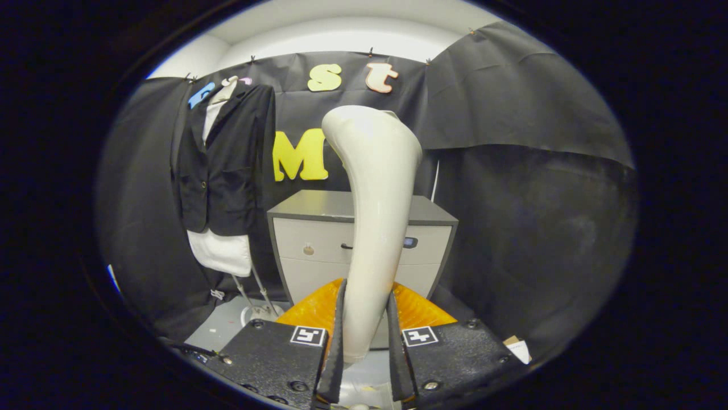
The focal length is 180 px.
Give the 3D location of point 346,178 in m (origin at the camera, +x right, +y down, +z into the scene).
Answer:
(-0.126, -0.186, 1.009)

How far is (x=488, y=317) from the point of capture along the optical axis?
1.602 ft

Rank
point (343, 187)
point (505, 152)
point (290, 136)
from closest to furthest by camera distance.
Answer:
point (505, 152) → point (290, 136) → point (343, 187)

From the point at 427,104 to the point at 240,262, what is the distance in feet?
4.033

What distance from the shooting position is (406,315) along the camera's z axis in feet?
0.284

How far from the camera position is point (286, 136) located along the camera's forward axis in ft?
2.725

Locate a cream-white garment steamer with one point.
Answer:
(375, 210)

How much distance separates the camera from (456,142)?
648 millimetres

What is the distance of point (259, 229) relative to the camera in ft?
1.856

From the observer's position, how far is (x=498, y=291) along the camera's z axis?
48.1 cm

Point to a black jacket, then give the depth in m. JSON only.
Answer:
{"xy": [224, 165], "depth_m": 0.440}

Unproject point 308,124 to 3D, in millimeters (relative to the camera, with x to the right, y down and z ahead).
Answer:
(-322, -506, 841)

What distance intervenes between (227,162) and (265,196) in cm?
19.4

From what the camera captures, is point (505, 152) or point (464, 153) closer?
point (505, 152)

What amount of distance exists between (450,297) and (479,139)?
2.776 ft

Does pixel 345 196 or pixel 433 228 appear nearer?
pixel 433 228

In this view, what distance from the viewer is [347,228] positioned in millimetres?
473

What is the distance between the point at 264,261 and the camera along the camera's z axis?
71.4cm

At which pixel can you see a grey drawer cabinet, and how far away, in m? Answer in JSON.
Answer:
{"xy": [318, 239], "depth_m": 0.483}

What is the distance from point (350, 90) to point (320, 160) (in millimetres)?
498

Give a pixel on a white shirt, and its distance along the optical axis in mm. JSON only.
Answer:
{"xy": [221, 250], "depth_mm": 471}
